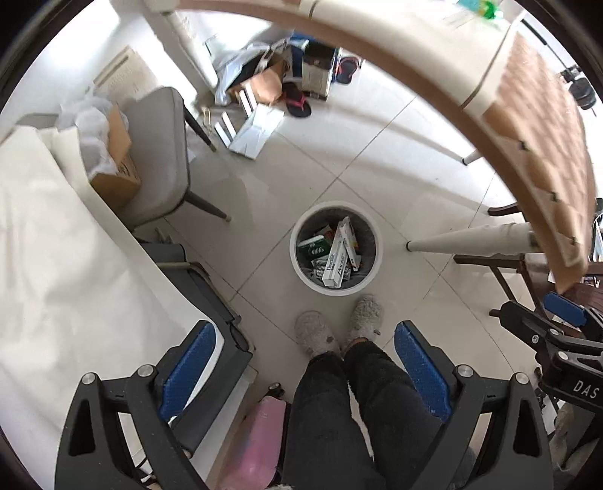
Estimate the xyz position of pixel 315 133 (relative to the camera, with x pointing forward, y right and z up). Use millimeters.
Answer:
(833, 44, 490)

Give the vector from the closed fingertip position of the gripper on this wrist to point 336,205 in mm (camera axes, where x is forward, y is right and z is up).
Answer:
(433, 79, 162)

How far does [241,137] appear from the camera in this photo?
0.81 metres

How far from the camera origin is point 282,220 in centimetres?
82.1

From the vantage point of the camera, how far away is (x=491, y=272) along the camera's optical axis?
0.82 m

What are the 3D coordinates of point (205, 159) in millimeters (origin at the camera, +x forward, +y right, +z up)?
(824, -402, 393)

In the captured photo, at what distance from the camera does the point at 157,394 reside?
5.7 centimetres

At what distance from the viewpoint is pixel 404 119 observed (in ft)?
2.76

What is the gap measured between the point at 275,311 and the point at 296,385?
307mm

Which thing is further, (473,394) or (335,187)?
(335,187)

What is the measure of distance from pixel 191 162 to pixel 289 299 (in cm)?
67.8

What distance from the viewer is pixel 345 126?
0.83 meters

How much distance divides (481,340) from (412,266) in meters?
0.56

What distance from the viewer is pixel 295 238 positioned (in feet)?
1.91

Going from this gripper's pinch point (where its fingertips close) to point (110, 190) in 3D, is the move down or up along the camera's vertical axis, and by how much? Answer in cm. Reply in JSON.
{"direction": "up", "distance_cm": 16.8}

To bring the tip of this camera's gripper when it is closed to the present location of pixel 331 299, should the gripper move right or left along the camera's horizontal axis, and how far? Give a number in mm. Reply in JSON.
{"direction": "right", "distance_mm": 96}

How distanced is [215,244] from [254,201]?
21.6cm

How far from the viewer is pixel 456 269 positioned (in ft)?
2.70

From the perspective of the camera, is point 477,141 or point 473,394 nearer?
point 473,394

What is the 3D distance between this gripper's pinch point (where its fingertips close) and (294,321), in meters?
0.71

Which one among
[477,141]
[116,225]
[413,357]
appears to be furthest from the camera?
[116,225]

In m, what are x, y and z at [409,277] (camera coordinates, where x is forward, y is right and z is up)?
(0.819, 0.400, -0.080)

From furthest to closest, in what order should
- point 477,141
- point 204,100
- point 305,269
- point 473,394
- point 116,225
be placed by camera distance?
point 204,100 → point 305,269 → point 116,225 → point 477,141 → point 473,394

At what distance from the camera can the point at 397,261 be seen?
0.82m

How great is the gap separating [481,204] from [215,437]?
1337mm

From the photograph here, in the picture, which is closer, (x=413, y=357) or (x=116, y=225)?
(x=413, y=357)

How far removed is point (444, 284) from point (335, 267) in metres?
0.55
